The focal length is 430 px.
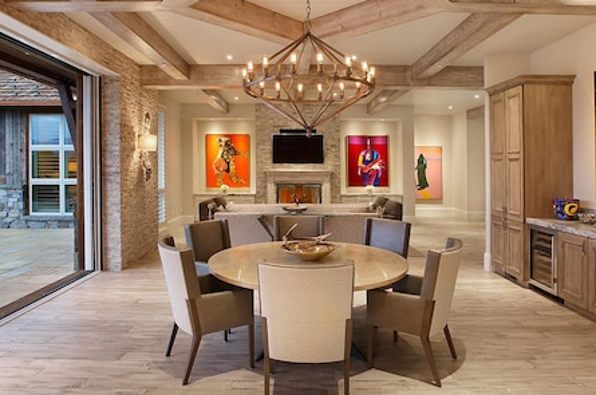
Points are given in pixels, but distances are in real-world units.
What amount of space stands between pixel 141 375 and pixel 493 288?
154 inches

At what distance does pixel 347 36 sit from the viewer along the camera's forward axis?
4.39 meters

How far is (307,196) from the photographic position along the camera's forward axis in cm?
1065

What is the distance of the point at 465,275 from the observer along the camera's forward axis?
5642 mm

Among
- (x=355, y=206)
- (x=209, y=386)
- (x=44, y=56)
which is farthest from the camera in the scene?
(x=355, y=206)

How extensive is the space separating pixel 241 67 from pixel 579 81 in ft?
15.2

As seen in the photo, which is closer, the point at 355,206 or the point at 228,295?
the point at 228,295

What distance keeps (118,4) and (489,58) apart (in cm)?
460

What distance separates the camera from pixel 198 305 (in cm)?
296

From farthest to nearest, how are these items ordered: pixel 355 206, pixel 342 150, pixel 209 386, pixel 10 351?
pixel 342 150 > pixel 355 206 > pixel 10 351 > pixel 209 386

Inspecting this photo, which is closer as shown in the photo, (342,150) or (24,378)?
(24,378)

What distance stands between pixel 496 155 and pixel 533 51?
1499mm

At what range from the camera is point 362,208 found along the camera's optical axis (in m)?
6.30

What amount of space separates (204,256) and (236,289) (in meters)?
1.02

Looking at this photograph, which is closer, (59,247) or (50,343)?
(50,343)

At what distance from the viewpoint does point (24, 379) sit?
3045 mm

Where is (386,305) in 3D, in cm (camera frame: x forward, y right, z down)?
(293, 61, 73)

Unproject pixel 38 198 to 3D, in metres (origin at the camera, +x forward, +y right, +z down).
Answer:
(10.30, -5.93, 0.01)

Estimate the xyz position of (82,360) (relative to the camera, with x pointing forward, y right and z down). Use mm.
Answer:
(3307, -1559, 1182)

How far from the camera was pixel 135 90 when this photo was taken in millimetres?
6637

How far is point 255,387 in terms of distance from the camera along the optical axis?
285cm

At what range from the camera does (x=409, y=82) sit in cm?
673

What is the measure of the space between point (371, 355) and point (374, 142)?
8809 millimetres
